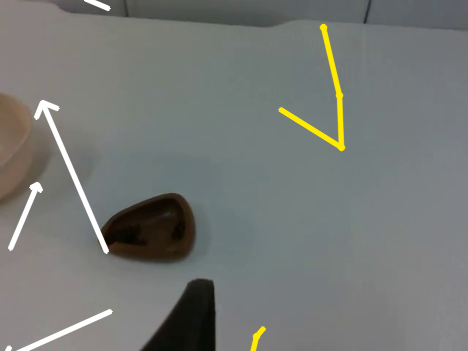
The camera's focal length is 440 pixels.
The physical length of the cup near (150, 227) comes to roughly 94 millimetres.
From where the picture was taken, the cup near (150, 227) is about 463 millimetres away.
